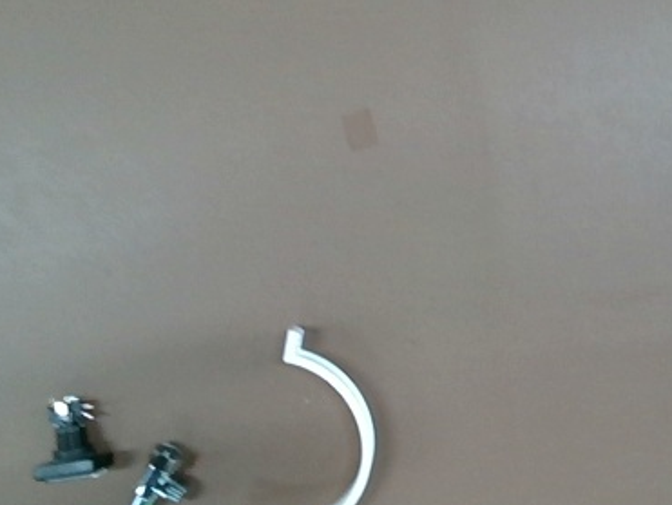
From where the picture was taken, the spot at pixel (526, 214) is about 54 cm away.
From where the picture was taken, the spot at pixel (287, 207) is about 57 cm away.
From where the picture was taken, the spot at pixel (384, 449) is about 57 cm away.
From where the picture was taken, the spot at pixel (276, 15) is about 56 cm away.
From where the picture was taken, the spot at pixel (29, 428) is about 62 cm away.
From where the picture was taken, the spot at pixel (620, 96) is about 53 cm away.
The vector from the spot at pixel (526, 214) to the spot at pixel (384, 449) has a length of 22 cm.
Taking depth into account, the spot at pixel (620, 96) and the spot at pixel (29, 428) are 55 cm apart.
